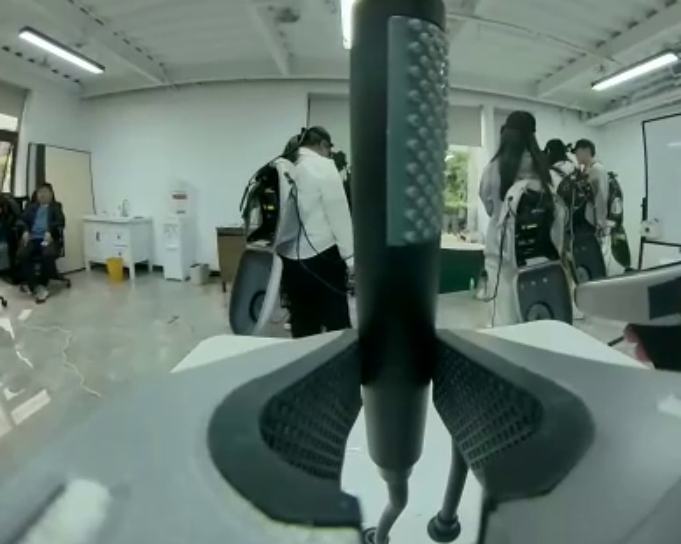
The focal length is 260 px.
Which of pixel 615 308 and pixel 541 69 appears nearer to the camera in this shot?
pixel 615 308

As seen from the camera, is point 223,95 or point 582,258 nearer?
point 582,258

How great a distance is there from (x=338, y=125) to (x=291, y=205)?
2.591 metres

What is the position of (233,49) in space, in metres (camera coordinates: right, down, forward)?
(-1.399, -2.484, 2.392)

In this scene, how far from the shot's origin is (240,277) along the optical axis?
1.328 m

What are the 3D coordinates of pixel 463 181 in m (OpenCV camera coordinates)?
(1.775, -1.287, 3.415)

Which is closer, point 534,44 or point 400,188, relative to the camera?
point 400,188

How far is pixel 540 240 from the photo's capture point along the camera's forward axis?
1086mm

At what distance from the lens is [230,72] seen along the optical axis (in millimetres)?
2760

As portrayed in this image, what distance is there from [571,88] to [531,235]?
3.559 metres

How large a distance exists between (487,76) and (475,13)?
5.375ft

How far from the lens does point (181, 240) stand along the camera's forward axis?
3255 mm

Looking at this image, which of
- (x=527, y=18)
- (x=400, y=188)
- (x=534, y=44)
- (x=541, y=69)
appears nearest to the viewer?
(x=400, y=188)

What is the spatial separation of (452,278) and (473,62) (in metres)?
2.713

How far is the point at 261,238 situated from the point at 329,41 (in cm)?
248.8

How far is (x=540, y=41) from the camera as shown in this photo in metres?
1.552

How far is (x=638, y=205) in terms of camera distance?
2365 millimetres

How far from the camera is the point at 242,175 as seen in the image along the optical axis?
3.255 metres

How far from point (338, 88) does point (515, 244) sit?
3.079m

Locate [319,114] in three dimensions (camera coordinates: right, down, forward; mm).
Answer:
(-349, -2069, 3155)

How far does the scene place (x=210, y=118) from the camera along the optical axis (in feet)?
10.041

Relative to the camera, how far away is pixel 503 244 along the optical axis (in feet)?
3.766

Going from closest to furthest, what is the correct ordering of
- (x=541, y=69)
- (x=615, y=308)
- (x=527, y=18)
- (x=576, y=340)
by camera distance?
(x=615, y=308), (x=576, y=340), (x=527, y=18), (x=541, y=69)
